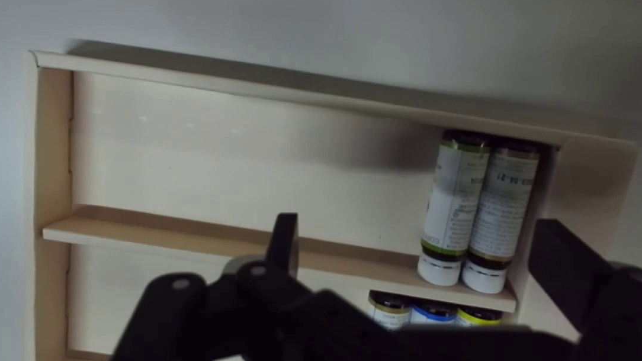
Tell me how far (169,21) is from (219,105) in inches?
1.84

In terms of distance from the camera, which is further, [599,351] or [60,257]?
[60,257]

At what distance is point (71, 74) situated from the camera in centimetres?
22.5

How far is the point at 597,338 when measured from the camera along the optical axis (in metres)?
0.083

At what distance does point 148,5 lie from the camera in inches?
8.57

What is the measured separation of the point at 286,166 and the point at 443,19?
0.108 meters

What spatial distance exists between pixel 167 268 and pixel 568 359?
0.713 feet

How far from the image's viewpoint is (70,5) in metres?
0.219

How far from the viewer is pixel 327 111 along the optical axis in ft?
0.736

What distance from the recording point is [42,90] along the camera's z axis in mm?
211

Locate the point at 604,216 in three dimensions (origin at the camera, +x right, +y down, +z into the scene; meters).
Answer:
(0.136, 0.017, 0.203)

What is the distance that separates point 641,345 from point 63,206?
253 mm

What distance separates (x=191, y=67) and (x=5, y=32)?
3.68 inches

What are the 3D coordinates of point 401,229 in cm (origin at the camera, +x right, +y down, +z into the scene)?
(4.5, 2.7, 23.7)

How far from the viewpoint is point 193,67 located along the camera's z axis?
223 millimetres

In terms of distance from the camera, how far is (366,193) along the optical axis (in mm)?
233

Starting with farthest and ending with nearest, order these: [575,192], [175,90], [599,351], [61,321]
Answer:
1. [61,321]
2. [175,90]
3. [575,192]
4. [599,351]

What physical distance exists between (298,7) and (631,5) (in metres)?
0.162

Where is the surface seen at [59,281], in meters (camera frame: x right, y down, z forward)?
(-0.145, 0.056, 0.246)

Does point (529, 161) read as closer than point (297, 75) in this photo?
Yes

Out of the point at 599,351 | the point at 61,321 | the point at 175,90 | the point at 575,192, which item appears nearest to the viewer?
the point at 599,351

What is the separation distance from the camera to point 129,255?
24.8 centimetres

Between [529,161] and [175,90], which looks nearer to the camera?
[529,161]
